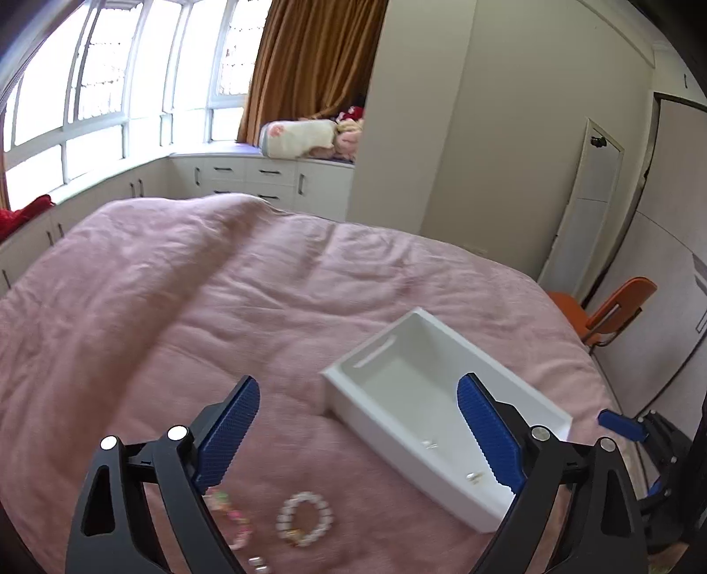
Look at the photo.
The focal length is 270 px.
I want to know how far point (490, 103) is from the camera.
~89.9 cm
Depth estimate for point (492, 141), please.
~101.6 cm
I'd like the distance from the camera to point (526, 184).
~112.1 cm
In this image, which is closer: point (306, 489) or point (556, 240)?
point (306, 489)
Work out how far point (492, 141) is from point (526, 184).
~30.4 cm
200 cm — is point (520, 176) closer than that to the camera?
yes
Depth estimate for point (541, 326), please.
~55.1 cm
